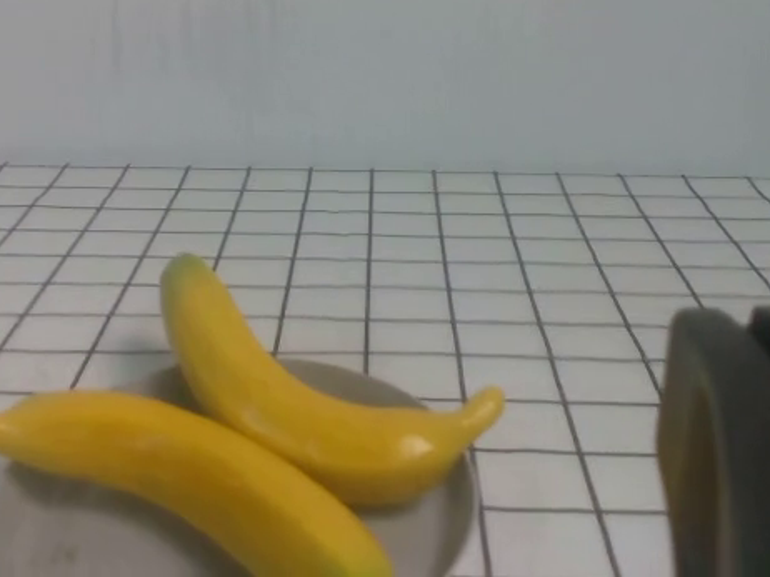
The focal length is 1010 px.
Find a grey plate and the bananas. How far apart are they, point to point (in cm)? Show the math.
Grey plate: pixel (49, 517), depth ≈ 40.8 cm
Bananas: pixel (315, 409), depth ≈ 41.2 cm
Gap across the image ≈ 11.4 cm
Depth gap = 41.2 − 40.8 = 0.4 cm
Total distance = √(gap across the image² + depth gap²) = √(11.4² + 0.4²) = 11.4 cm
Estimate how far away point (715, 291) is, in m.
0.610
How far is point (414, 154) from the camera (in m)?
0.783
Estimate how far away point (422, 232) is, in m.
0.686
